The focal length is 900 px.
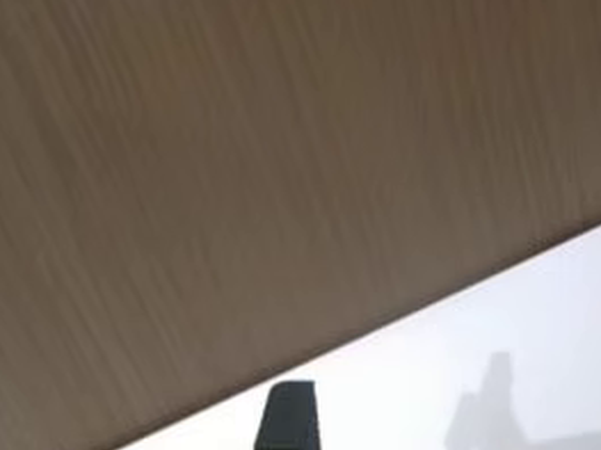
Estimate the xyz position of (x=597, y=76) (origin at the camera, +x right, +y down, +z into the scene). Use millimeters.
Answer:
(138, -70, 405)

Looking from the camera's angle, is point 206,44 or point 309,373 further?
point 309,373

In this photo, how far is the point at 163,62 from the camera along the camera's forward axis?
0.346 metres

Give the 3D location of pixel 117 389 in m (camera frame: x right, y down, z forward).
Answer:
(-0.073, 0.068, 0.390)

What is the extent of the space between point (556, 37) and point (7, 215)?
0.236 metres

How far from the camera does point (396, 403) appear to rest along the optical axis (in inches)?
14.32

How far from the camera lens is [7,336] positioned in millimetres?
368

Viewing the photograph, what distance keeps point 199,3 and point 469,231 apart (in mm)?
160

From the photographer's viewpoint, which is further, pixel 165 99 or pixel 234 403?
pixel 234 403

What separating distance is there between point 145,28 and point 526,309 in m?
0.195

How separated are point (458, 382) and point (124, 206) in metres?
0.148

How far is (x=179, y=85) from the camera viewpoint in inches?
13.82

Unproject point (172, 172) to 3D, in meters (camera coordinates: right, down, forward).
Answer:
(-0.048, -0.020, 0.363)

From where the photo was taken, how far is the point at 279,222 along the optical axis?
38.5cm

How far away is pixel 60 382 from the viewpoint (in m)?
0.382

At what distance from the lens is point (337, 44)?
36.3 centimetres

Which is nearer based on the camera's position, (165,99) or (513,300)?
(165,99)

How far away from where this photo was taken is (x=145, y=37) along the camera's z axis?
0.341m

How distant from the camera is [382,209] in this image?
39.7 cm

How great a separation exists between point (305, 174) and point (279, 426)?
220mm

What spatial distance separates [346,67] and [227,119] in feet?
0.170
